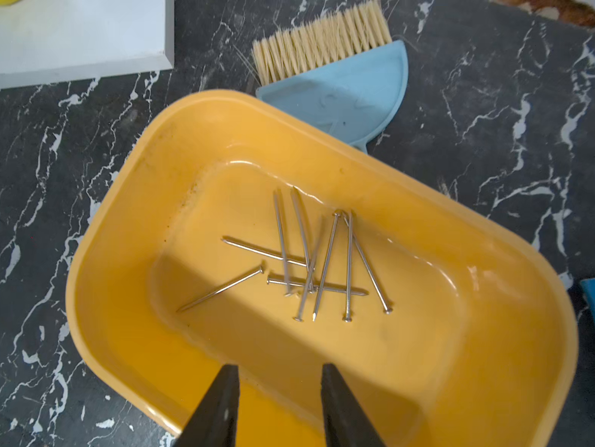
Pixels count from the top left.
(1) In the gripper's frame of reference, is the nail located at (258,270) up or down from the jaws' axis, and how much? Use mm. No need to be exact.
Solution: 26 millimetres down
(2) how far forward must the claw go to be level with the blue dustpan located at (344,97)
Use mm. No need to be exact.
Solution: 171 millimetres
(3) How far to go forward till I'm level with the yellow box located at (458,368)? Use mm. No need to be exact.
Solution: 53 millimetres
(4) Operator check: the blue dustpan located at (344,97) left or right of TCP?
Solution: Right
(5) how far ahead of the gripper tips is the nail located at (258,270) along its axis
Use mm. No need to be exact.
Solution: 102 millimetres
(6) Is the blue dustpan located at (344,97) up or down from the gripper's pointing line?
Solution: Up
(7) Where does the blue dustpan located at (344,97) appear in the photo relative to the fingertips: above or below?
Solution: Above
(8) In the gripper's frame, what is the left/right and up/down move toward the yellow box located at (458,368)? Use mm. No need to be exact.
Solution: 118 millimetres to the right; 65 millimetres down
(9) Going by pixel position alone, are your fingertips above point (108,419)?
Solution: Yep
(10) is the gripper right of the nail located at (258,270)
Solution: Yep
